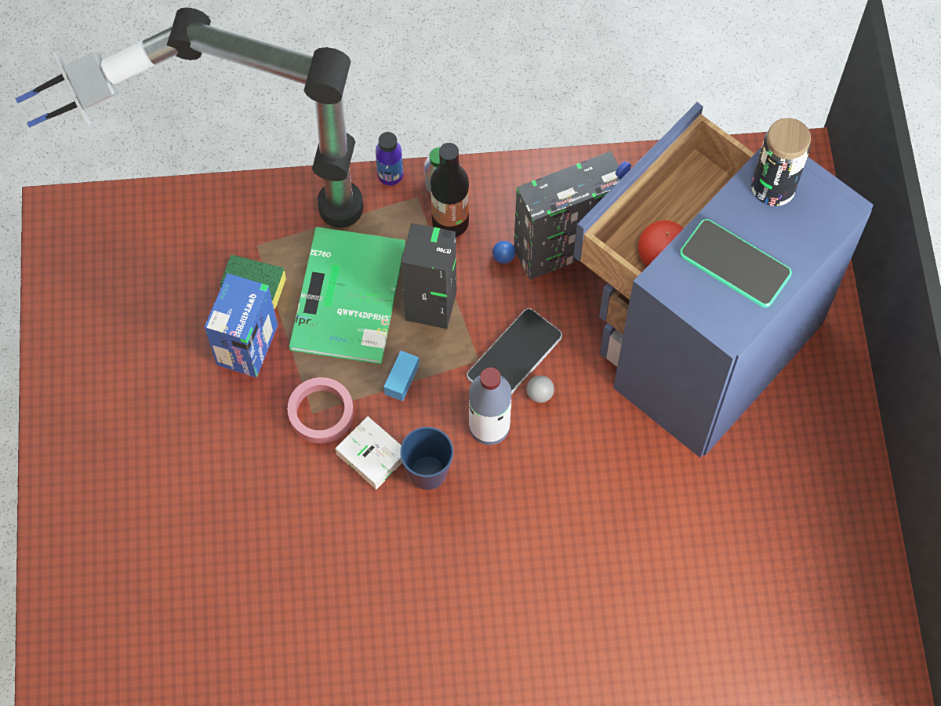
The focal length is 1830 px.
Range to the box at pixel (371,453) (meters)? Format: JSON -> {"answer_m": 2.81}
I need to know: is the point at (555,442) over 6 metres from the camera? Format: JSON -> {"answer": false}
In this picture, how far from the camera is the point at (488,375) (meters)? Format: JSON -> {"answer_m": 2.68}
